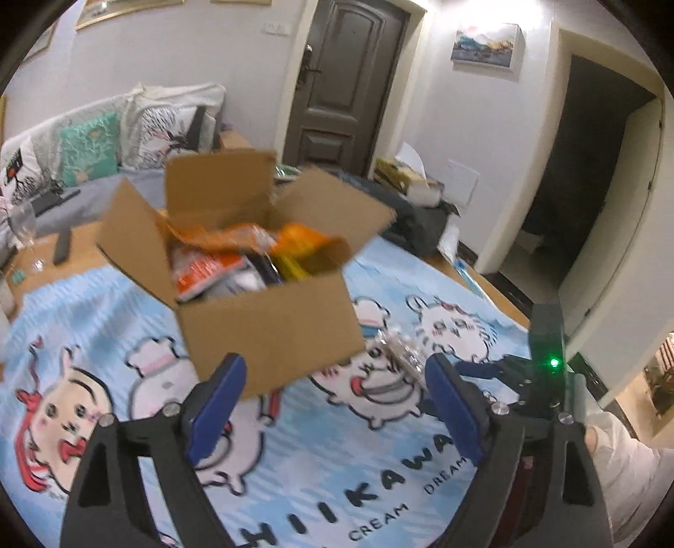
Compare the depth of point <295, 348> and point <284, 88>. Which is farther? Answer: point <284, 88>
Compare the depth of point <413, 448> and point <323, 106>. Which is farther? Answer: point <323, 106>
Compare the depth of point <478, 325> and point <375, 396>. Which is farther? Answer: point <478, 325>
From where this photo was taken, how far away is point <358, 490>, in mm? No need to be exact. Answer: 170
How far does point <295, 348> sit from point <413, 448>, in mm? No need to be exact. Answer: 159
